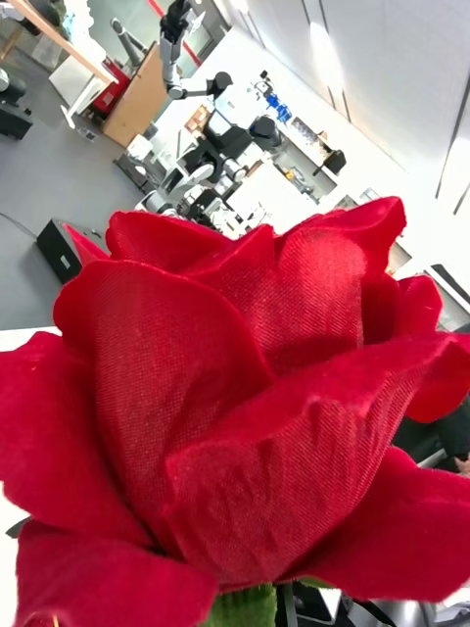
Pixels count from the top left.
Give me the range from the camera to point 189,122. (Unit: metres) Round it. -> Around 4.9 metres
Camera-to-point 136,47 range in metres? Round it. -> Around 4.9 metres
Depth estimate for point 400,93, please. (Unit: metres) Round it. -> Around 3.9 metres
Tell me if point 35,172 is beyond 1 metre from the camera. -> Yes
Find the distance between point 273,18 and the camera. (Unit: metres) Round it. -> Around 4.7 metres
Distance from point 273,18 to point 238,51 in metres? Round it. -> Around 1.0 metres
Can you tell how far point 238,51 is from the camera in metres? Round it. -> Around 5.6 metres
